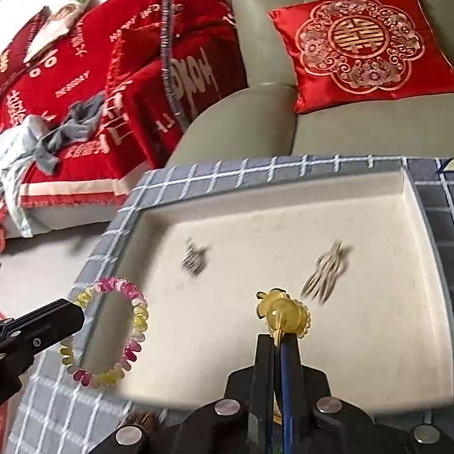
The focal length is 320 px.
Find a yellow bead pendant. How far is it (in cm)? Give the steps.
Pixel: (284, 312)
Endpoints: (261, 319), (307, 307)
Size in the image = sqrt((307 - 261)**2 + (319 - 307)**2) = 48 px
Real size ~ 1.8 cm
Distance = focal length * real size / size in the image = 320 * 1.8 / 48 = 12.0 cm
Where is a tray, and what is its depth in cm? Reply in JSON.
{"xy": [431, 294], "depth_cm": 21.8}
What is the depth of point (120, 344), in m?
0.273
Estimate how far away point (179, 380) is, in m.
0.237
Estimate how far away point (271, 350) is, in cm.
10.8
